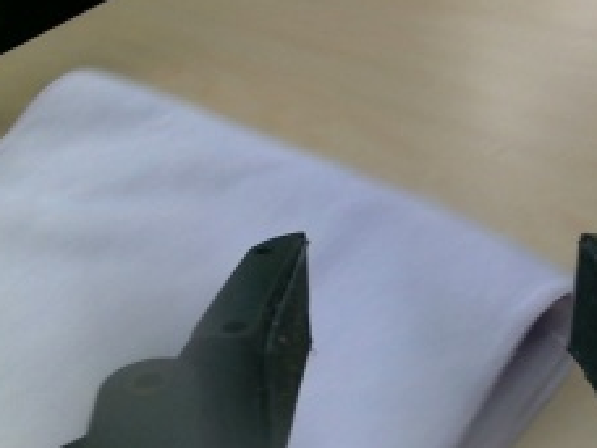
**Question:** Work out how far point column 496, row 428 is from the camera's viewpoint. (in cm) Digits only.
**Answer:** 17.9

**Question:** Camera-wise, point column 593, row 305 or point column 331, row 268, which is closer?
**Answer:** point column 593, row 305

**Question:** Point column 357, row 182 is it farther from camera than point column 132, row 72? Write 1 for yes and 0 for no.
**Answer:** 0

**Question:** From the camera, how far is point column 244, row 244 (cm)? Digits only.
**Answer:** 27.9

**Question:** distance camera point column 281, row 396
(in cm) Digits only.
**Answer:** 7.8

